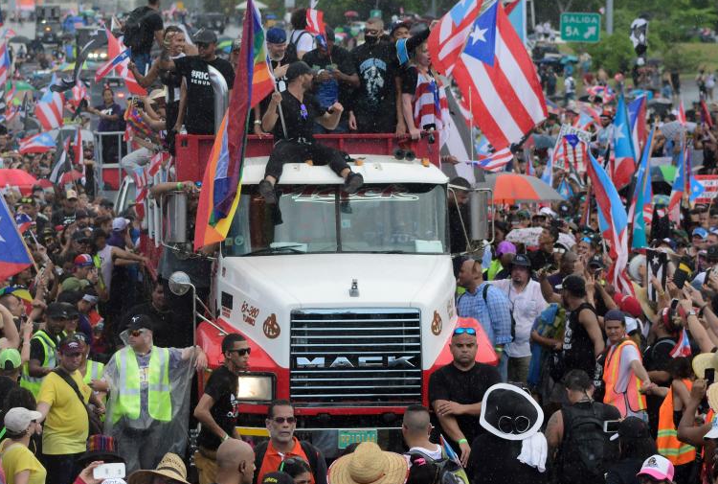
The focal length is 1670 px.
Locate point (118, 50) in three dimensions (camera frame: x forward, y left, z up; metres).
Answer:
(30.87, 4.46, 3.55)

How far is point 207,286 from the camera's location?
14210mm

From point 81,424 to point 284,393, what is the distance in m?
1.70

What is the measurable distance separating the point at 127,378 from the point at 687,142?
68.1 feet

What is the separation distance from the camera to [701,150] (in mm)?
29729

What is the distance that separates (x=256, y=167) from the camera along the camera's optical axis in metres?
14.0

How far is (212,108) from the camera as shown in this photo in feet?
49.6

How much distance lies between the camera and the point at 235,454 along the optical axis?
906cm

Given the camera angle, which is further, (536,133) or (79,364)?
(536,133)

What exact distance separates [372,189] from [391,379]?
6.08 ft

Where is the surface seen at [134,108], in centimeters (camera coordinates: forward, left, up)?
(1849, 249, 148)

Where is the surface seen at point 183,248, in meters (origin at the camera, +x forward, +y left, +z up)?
(13.69, 1.44, -0.05)

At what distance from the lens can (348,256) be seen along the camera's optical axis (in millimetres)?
13454

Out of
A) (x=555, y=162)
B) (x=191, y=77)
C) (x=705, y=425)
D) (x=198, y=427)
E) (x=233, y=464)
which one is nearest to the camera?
(x=233, y=464)

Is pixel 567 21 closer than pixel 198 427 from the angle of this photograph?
No

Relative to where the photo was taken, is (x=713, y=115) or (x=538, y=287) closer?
(x=538, y=287)

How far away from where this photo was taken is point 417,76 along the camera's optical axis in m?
15.6

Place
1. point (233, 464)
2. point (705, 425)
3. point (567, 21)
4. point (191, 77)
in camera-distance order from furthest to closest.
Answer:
point (567, 21) > point (191, 77) > point (705, 425) > point (233, 464)

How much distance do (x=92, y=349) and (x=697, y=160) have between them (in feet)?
51.8

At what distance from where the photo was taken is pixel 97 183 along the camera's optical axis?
29630 mm

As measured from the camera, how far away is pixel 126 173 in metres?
22.8

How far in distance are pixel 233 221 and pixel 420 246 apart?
5.12 ft

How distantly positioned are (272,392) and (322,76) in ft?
11.8
